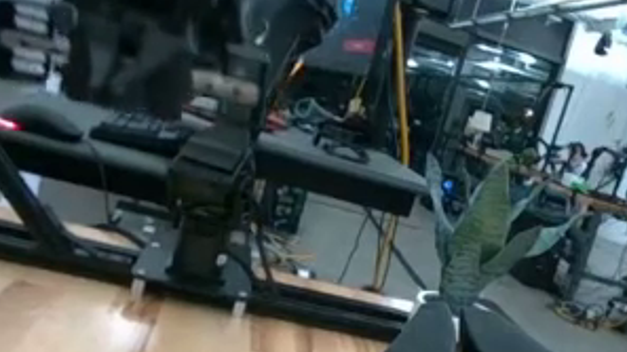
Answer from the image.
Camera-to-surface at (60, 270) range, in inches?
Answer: about 29.5 in
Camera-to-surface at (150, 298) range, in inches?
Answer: about 29.2 in
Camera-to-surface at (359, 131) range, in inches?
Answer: about 55.0 in
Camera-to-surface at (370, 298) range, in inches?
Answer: about 35.2 in
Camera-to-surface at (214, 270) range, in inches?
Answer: about 30.4 in
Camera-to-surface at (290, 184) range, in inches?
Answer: about 44.6 in
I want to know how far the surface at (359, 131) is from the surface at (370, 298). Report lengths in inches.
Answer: about 22.1 in
